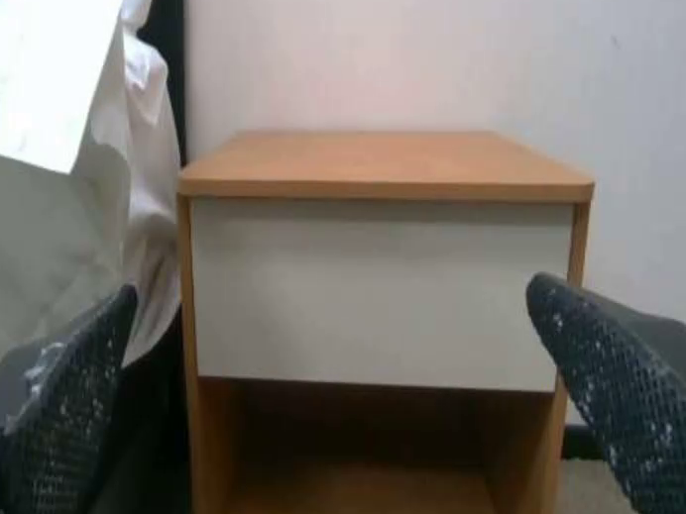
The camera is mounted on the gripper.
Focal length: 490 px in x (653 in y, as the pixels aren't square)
How much farther the point at (314, 482) is than the point at (223, 209) from the camera: 243 millimeters.
The distance from the camera to the point at (283, 222) is 467 millimeters.
The picture puts the point at (531, 165) at a depth of 507 millimeters.
From the lens, the point at (374, 453) is about 767 millimeters away.
The point at (561, 26) is at a depth of 723 millimeters.
